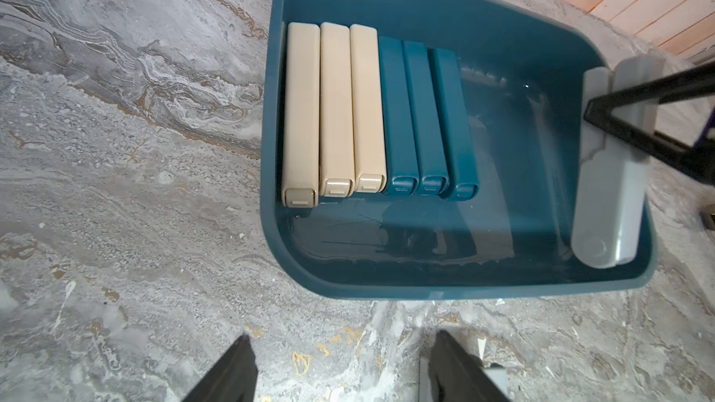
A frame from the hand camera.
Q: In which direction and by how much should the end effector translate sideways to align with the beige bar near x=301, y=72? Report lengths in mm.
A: left by 33
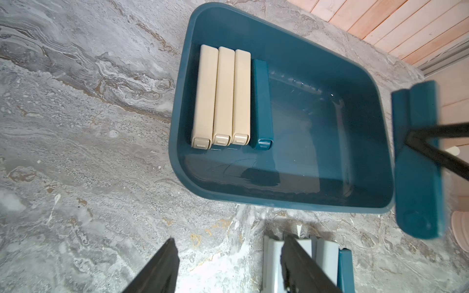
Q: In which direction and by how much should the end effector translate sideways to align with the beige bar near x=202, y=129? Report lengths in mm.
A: left by 37
